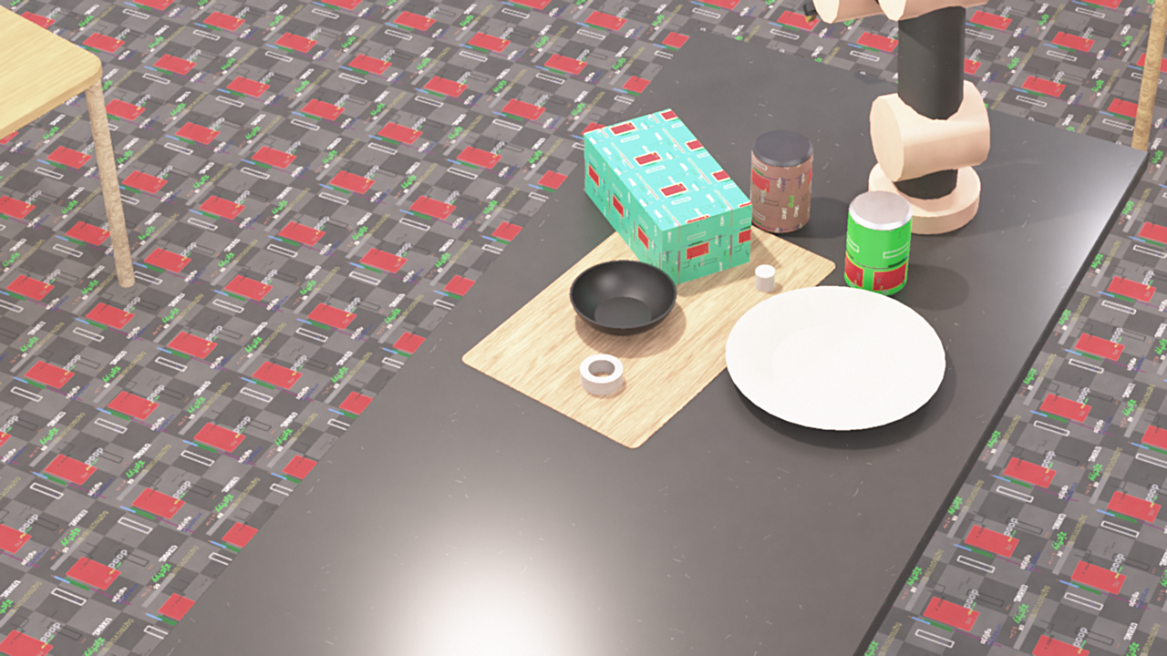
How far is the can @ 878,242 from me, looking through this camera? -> Approximately 2.88 metres.
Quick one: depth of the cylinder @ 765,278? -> Approximately 2.93 metres.
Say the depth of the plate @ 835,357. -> Approximately 2.85 metres.
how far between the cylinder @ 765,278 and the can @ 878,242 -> Approximately 0.14 metres.
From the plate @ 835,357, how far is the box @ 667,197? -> Approximately 0.29 metres.
